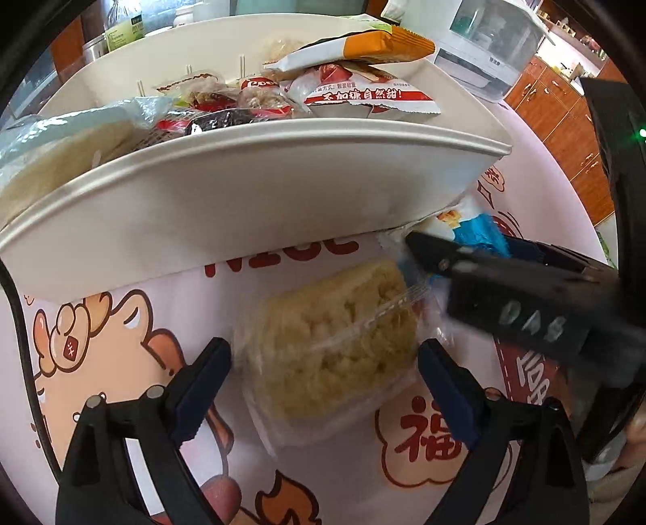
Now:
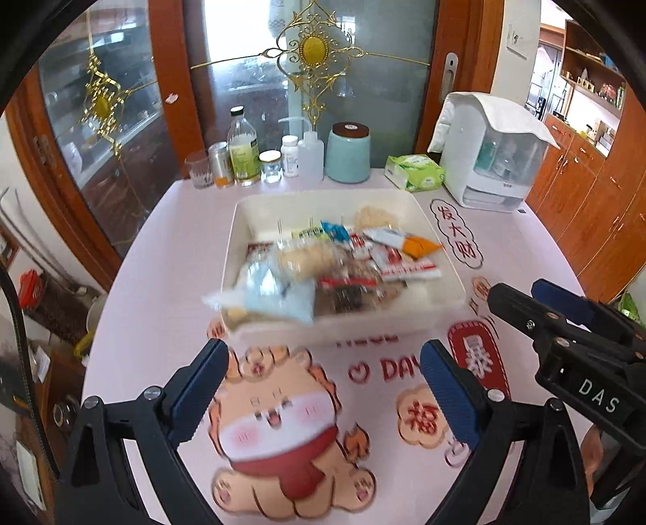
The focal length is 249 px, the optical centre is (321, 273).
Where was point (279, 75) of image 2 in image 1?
out of view
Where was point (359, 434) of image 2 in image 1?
[288, 492]
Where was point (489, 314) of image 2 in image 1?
[508, 210]
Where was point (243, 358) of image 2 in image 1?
[54, 326]
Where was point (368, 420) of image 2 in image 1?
[303, 463]
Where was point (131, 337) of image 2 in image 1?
out of view
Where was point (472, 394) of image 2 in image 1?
on the gripper
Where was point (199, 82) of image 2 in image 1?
out of view
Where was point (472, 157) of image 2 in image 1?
[448, 15]
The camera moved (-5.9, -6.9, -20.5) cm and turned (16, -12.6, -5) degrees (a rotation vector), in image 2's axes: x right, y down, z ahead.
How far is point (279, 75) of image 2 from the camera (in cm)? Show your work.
In image 1: out of view, so can't triangulate
Depth: about 44.8 cm
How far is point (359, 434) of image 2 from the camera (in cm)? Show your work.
In image 1: (288, 492)
Lens distortion: too large to triangulate
Depth: about 26.4 cm
